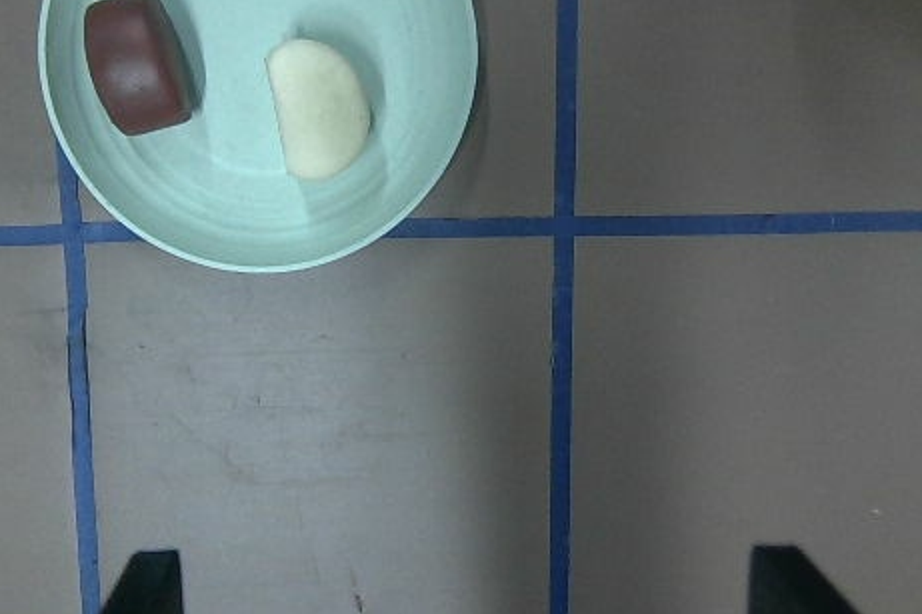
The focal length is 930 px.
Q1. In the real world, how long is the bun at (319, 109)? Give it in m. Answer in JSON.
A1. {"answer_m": 0.061}

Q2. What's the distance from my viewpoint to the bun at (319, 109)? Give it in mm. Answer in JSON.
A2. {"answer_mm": 407}

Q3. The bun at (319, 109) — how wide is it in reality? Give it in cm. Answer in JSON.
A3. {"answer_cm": 4.0}

